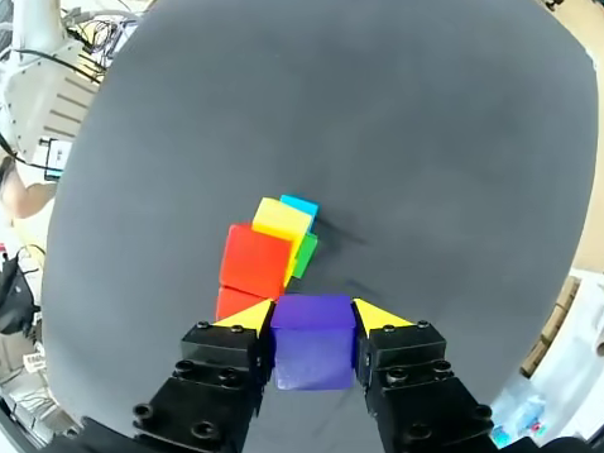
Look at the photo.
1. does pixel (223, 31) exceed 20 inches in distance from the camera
No
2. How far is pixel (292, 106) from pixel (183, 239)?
6.6 inches
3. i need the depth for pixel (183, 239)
9.8 inches
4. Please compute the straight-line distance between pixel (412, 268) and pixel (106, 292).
14.0 inches
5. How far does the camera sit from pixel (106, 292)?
10.5 inches
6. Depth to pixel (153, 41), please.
9.5 inches
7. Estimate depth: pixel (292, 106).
9.2 inches
